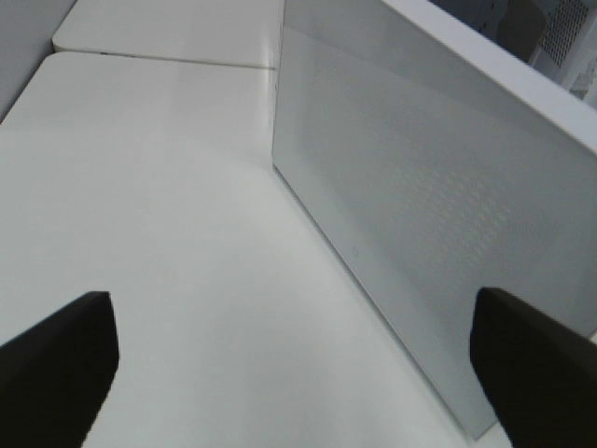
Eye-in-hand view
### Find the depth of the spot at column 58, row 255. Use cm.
43.4 centimetres.

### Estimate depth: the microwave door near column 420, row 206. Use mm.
314 millimetres.

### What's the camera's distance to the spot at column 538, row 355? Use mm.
93 millimetres.

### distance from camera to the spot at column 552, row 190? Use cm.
22.0 centimetres.

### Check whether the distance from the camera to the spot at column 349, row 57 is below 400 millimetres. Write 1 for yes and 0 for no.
1

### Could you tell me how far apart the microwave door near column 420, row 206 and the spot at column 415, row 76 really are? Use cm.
8.7 centimetres.

